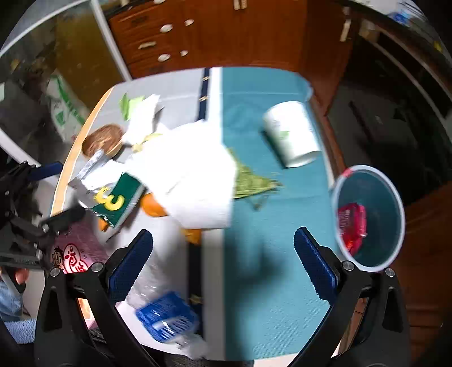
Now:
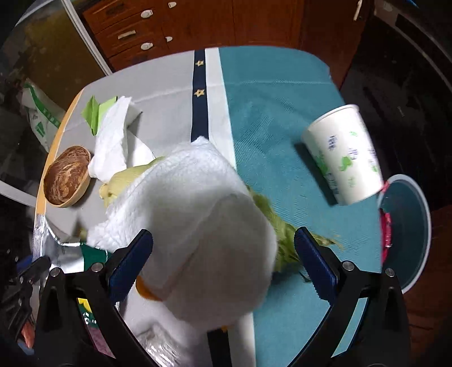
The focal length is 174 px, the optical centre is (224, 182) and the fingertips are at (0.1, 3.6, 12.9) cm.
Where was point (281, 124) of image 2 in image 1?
[255, 119]
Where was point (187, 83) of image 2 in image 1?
[194, 92]
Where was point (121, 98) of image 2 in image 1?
[151, 96]
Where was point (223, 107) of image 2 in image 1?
[219, 108]
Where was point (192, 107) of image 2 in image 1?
[196, 107]
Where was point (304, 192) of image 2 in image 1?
[262, 158]
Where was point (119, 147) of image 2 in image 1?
[149, 124]
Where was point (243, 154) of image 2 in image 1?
[227, 135]
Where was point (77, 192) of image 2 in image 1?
[110, 153]
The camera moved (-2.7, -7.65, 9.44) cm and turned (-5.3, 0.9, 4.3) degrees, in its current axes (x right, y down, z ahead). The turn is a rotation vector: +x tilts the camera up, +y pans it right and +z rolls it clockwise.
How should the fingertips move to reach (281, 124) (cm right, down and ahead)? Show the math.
In image 1: (255, 119)
Lens distortion: too large to triangulate
Depth ≈ 19.3 cm
Right of the camera ≈ 7.0 cm
Down from the camera ≈ -7.0 cm
Offset = (right, down, depth) − fingertips = (7.0, -7.0, 19.3) − (0.1, 3.6, 12.9) = (6.9, -10.6, 6.4) cm
Between the fingers? no
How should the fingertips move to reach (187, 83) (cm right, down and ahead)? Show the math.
In image 1: (194, 92)
Lens distortion: too large to triangulate
Depth ≈ 23.3 cm
Right of the camera ≈ -5.6 cm
Down from the camera ≈ -15.3 cm
Offset = (right, down, depth) − fingertips = (-5.6, -15.3, 23.3) − (0.1, 3.6, 12.9) = (-5.7, -18.9, 10.4) cm
Between the fingers? no
